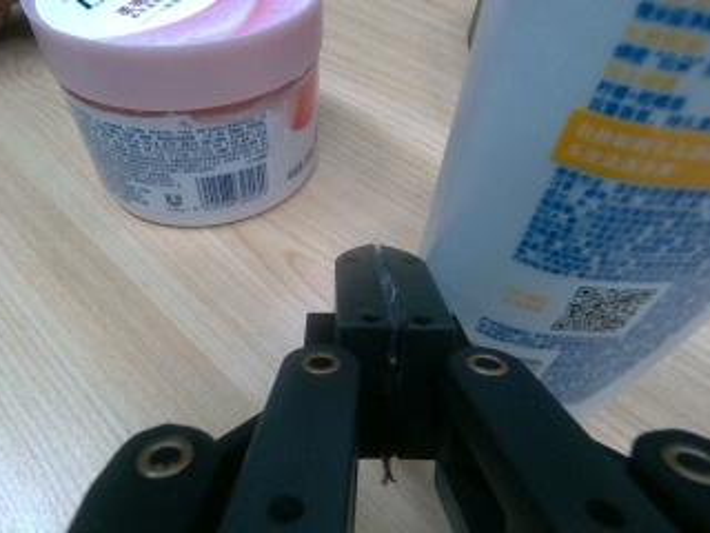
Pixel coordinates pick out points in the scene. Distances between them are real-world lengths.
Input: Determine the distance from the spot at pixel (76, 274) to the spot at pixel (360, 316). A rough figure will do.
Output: Approximately 13 centimetres.
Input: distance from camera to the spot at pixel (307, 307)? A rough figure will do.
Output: Approximately 16 centimetres.
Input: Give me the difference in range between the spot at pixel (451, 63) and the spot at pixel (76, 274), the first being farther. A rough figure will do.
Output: Approximately 11 centimetres.
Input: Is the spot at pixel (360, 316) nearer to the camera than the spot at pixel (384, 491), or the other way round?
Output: The spot at pixel (360, 316).
